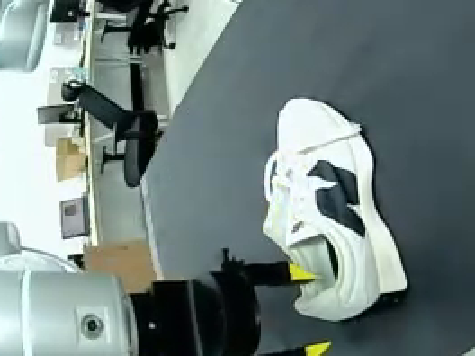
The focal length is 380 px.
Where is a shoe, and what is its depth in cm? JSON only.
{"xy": [322, 220], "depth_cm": 39.7}
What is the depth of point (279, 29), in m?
0.572
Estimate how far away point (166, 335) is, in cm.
26.6
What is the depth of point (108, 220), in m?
3.155
